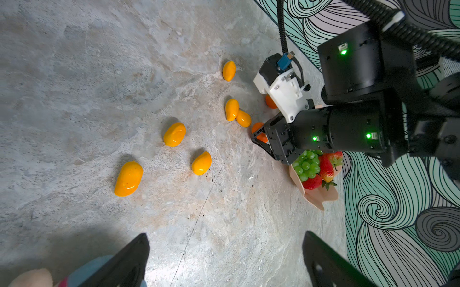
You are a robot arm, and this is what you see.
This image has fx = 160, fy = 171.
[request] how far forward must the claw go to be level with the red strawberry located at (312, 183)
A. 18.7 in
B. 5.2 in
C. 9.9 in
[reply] C. 9.9 in
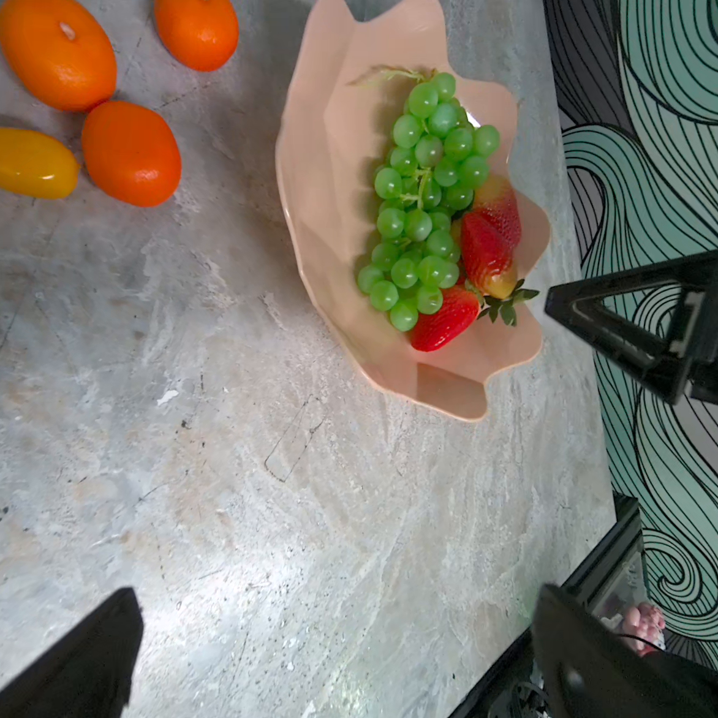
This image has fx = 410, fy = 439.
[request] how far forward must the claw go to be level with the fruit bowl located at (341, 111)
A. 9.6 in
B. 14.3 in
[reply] A. 9.6 in
